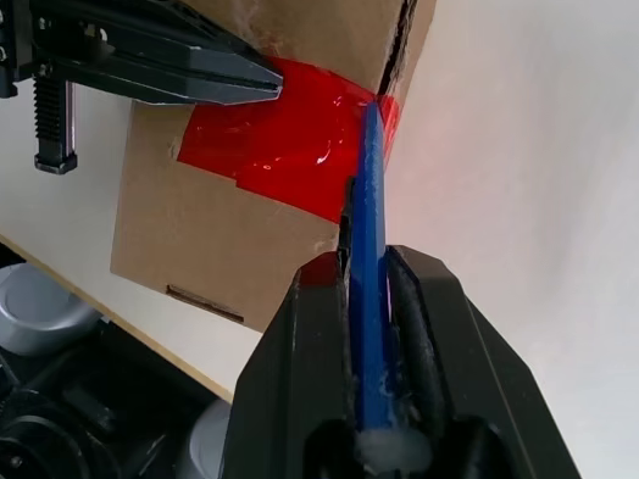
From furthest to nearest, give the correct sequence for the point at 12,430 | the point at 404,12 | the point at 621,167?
the point at 12,430, the point at 621,167, the point at 404,12

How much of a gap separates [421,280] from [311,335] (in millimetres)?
19

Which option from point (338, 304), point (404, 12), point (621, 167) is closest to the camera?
point (338, 304)

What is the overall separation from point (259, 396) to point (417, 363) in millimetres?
21

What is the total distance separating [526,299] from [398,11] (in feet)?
0.471

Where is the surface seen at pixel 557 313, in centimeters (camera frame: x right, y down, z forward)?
(10.9, 3.4, 21.7)

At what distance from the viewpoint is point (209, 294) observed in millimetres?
183

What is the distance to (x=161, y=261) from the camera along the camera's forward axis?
0.187m

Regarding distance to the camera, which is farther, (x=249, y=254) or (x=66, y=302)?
(x=66, y=302)

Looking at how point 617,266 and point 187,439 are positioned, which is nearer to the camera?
point 617,266

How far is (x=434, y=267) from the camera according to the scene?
7.9cm

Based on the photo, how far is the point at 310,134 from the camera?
15.4cm

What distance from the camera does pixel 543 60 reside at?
7.58 inches

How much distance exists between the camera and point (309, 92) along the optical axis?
15.2cm

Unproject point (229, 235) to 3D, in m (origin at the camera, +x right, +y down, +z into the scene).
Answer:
(-0.032, -0.001, 0.173)

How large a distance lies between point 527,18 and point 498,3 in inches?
0.54

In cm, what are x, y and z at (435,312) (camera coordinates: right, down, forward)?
(1.7, 1.0, 6.8)

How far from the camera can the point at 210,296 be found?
18.3 centimetres

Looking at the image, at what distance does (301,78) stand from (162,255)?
0.086 m

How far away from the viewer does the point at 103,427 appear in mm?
353

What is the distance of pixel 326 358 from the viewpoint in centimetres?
6.3

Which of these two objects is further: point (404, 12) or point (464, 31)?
point (464, 31)
